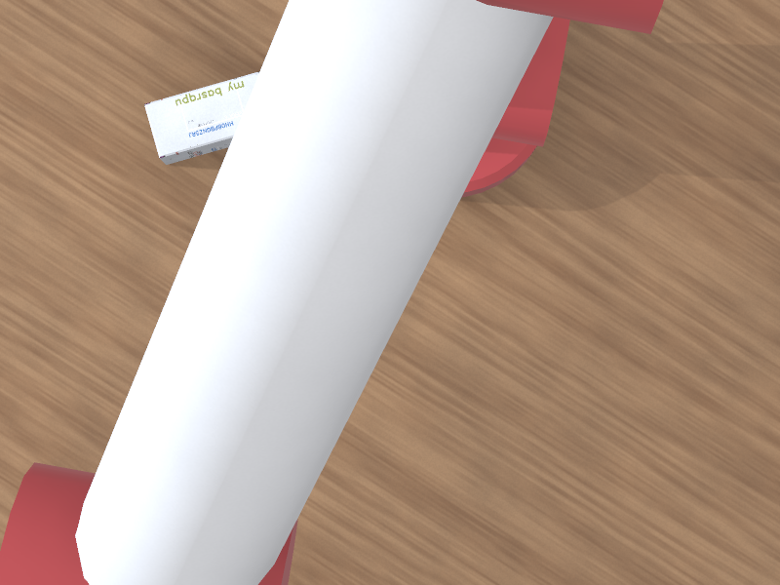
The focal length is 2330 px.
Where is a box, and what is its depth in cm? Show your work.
Position in the image: (199, 119)
Edge pixels: (201, 87), (219, 149)
Size in the image = sqrt((219 - 201)**2 + (149 - 87)**2) = 65 px
Physical size ~ 3.1 cm
Distance from the camera = focal length * physical size / size in the image = 2330 * 3.1 / 65 = 111.1 cm
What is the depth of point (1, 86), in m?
1.098
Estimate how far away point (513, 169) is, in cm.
106.4
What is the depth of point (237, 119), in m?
1.063
